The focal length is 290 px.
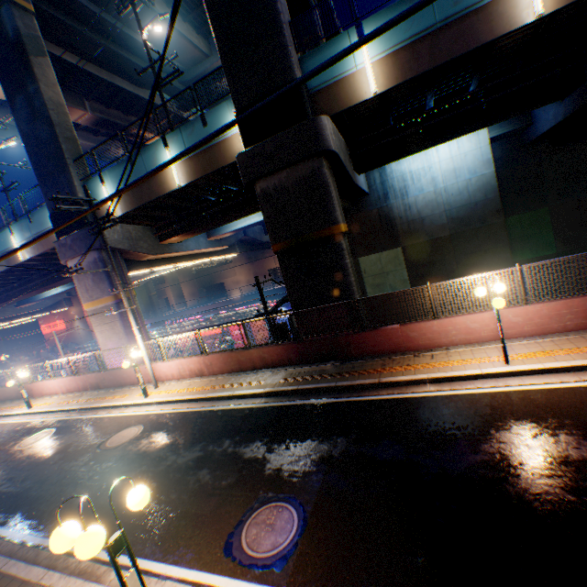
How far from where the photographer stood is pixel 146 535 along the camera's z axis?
593cm

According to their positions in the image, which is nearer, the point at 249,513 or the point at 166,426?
the point at 249,513

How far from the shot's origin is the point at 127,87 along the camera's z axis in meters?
29.0

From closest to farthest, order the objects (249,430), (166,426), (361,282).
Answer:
(249,430) → (166,426) → (361,282)

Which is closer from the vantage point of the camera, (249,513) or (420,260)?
(249,513)

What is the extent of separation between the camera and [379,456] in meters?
6.25

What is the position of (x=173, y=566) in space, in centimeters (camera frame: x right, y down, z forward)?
(-207, 473, 509)

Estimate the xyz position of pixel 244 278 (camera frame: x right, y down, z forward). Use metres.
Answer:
(-10.53, -3.25, 62.97)

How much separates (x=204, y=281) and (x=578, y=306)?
65.5 m

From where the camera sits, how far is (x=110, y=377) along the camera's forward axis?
54.6 feet

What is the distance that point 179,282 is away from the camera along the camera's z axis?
240ft

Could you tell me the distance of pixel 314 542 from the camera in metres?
4.80

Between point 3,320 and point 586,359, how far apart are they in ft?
178

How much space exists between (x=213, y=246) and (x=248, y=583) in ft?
79.1

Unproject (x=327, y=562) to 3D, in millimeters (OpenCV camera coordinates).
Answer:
(520, 4070, 4438)

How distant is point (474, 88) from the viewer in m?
12.5

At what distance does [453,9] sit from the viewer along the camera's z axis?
9.74m

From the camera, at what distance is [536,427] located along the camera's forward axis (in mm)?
5828

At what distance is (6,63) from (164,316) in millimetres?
33611

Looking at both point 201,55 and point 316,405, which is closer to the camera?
point 316,405

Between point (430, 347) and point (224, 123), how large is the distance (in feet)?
42.3

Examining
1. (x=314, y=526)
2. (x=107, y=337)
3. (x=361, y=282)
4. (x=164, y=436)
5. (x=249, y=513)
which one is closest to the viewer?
(x=314, y=526)

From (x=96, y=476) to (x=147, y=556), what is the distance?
4387mm
